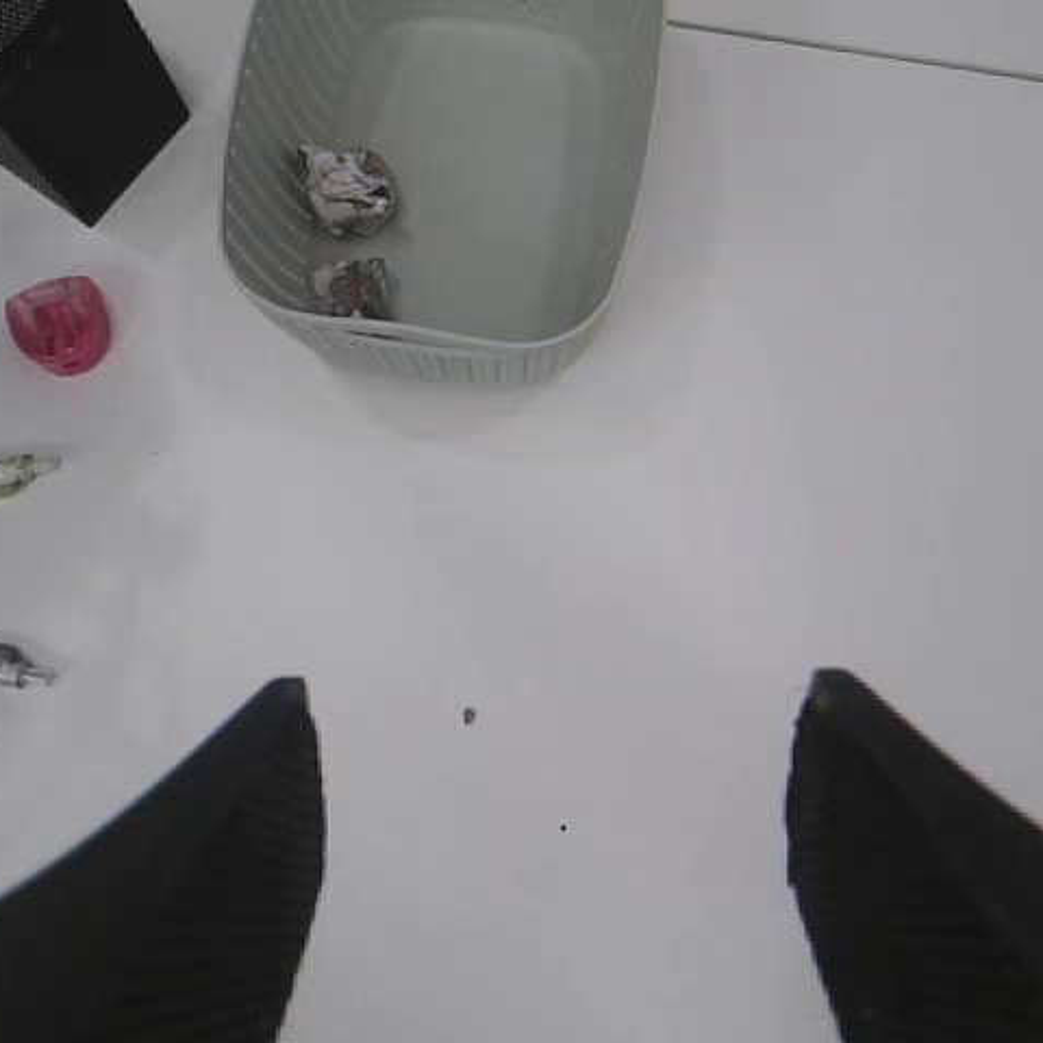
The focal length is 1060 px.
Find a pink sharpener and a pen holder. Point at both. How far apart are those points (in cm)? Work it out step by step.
Pink sharpener: pixel (59, 320), depth ≈ 46.0 cm
Pen holder: pixel (59, 88), depth ≈ 41.8 cm
Offset across the image ≈ 8.6 cm
Depth offset = 46.0 - 41.8 = 4.2 cm
Straight-line distance = √(offset across the image² + depth offset²) = √(8.6² + 4.2²) = 9.6 cm
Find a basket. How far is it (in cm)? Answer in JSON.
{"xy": [507, 109], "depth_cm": 50.2}
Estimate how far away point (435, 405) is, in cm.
47.2
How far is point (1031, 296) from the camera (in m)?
0.49
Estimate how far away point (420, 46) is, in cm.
50.7
